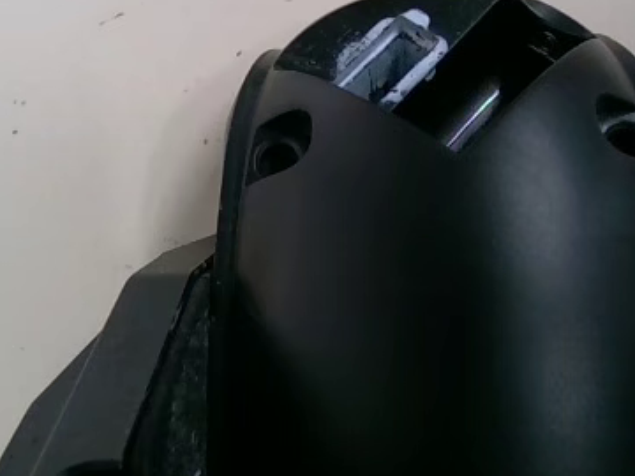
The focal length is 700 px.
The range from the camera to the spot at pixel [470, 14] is 98 millimeters.
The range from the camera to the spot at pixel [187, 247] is 93 millimeters.
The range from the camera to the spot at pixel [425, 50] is 96 millimeters.
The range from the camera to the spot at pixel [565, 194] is 77 millimeters.
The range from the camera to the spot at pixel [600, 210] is 77 millimeters.
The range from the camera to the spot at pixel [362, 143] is 84 millimeters.
